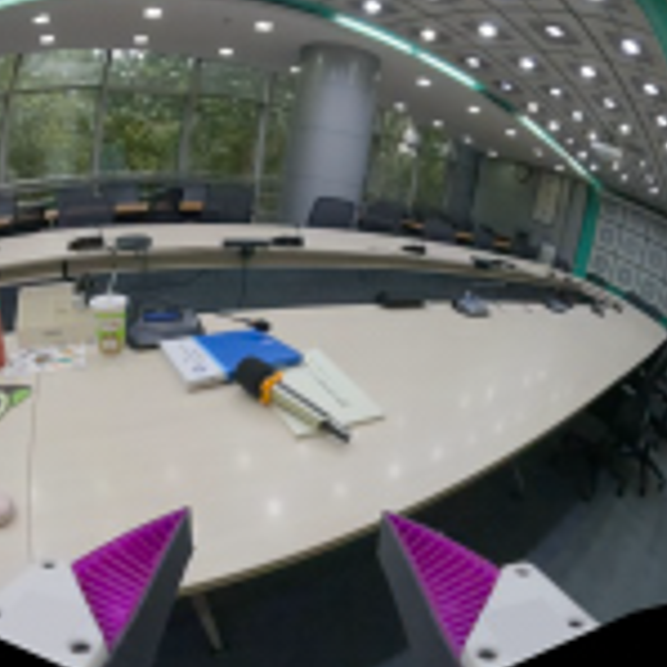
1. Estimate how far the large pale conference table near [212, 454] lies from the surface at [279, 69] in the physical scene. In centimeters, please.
604cm.
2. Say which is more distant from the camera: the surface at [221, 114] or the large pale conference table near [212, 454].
The surface at [221, 114].
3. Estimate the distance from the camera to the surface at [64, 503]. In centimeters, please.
42cm.
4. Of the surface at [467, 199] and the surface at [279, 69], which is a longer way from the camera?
The surface at [467, 199].
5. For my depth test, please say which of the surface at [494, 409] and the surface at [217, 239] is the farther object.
The surface at [217, 239].
